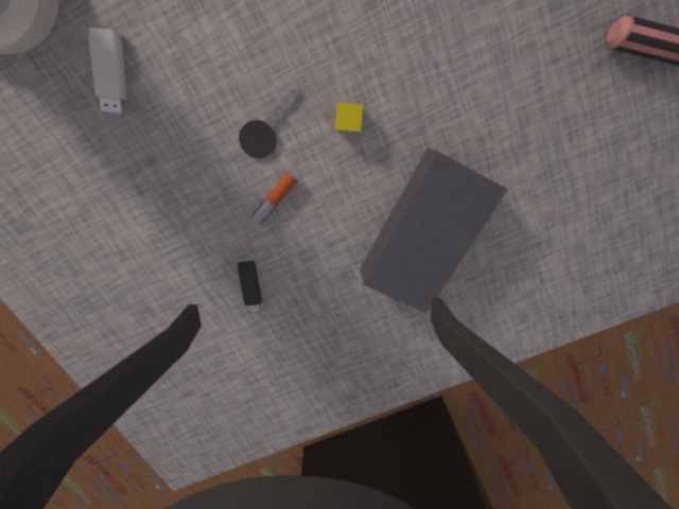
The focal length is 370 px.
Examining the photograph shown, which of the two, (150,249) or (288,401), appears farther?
(288,401)

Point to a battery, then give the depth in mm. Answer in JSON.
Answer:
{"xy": [275, 197], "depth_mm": 274}

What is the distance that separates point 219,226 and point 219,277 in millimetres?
44

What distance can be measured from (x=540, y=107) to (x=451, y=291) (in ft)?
0.50

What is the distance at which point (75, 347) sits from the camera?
1.077 ft

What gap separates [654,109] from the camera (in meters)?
0.27

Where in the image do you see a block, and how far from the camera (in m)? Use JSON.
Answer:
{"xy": [430, 230], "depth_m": 0.263}

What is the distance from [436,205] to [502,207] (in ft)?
0.23

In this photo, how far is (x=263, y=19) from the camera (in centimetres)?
24.3

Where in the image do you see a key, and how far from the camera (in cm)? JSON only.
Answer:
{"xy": [264, 130], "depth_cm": 26.5}

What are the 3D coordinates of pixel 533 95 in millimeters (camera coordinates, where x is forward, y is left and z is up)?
(263, -138, 113)

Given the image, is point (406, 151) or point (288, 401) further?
point (288, 401)

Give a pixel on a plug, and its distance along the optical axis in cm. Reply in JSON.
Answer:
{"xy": [249, 284], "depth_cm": 30.2}

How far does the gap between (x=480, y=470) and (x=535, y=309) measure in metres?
1.35

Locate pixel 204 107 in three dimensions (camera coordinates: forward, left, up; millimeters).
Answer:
(261, 95, 104)

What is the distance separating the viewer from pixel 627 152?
279 mm

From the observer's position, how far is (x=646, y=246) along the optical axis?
306mm

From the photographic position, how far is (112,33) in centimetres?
23.7

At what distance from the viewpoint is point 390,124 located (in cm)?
26.8

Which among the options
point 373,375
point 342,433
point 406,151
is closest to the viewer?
point 406,151

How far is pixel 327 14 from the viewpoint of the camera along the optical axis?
0.797ft
